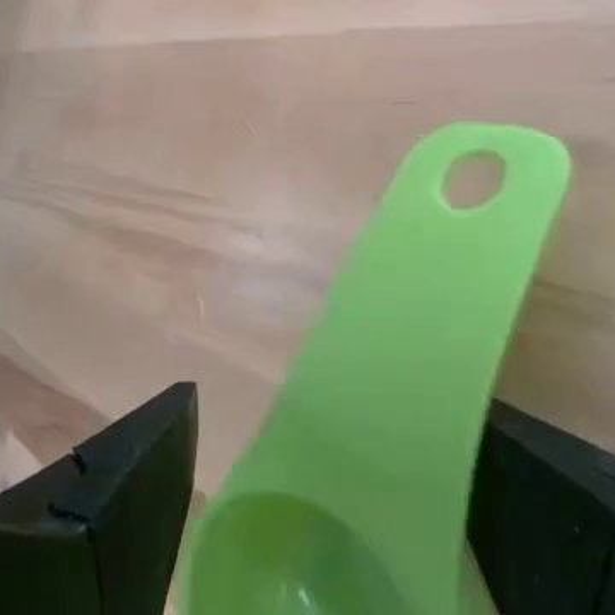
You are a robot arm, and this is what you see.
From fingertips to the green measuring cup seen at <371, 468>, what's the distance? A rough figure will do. That's about 21 mm.
